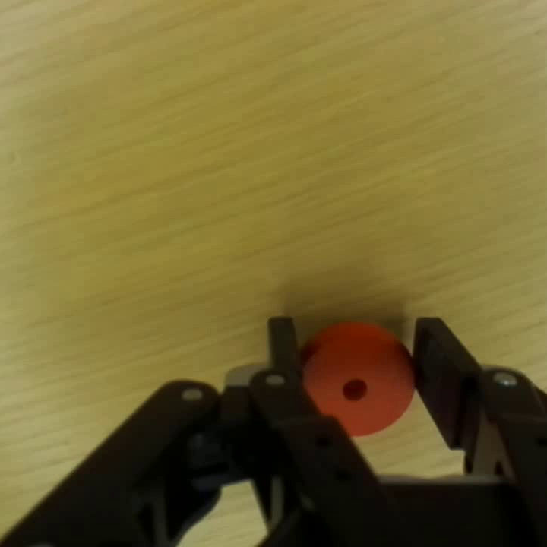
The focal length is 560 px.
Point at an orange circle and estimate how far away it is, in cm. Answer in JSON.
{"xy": [360, 384], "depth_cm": 16.8}
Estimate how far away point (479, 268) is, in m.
0.172
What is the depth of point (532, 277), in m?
0.174
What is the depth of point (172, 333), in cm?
17.7
